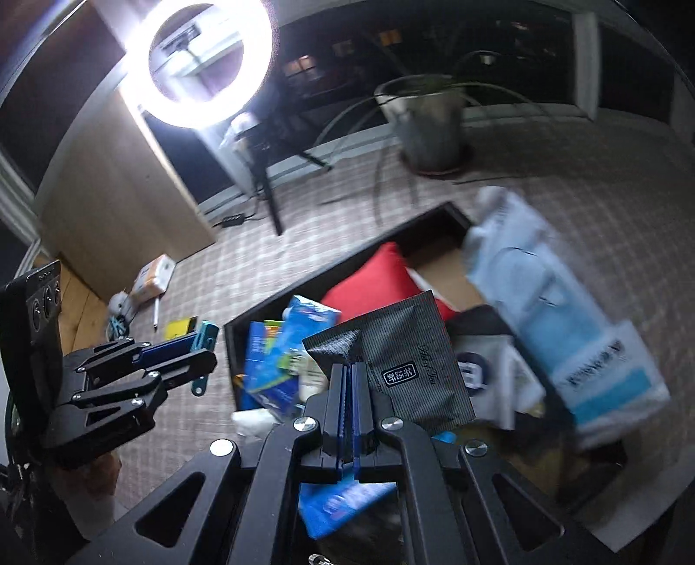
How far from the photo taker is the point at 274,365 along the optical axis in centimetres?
23.8

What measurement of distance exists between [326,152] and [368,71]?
20.2 centimetres

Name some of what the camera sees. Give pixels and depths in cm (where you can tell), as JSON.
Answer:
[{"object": "potted plant", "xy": [430, 122], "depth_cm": 31.2}, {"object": "pale blue pack", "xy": [565, 322], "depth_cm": 16.0}, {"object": "grey striped sachet", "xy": [408, 370], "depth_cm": 12.2}, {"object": "ring light", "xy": [204, 65]}, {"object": "orange tissue pack", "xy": [154, 276], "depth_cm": 46.6}, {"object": "peg", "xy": [204, 337]}]

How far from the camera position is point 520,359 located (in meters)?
0.184

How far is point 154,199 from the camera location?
0.387 meters

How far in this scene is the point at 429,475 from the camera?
5.4cm

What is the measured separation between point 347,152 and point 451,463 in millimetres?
571

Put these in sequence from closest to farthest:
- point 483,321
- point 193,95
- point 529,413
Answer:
point 529,413 → point 483,321 → point 193,95

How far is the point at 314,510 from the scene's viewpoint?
0.495 feet

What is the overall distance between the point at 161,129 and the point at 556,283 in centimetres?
62.6

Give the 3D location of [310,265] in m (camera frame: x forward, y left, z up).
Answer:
(0.390, 0.055, 0.047)

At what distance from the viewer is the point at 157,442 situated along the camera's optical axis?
1.060 feet

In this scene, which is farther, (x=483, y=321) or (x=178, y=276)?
(x=178, y=276)

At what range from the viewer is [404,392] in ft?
0.398

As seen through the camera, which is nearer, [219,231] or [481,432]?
[481,432]

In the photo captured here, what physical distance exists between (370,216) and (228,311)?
269 millimetres

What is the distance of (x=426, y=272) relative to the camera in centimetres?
31.2

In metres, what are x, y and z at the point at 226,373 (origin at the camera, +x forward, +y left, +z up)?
(0.347, 0.175, -0.111)
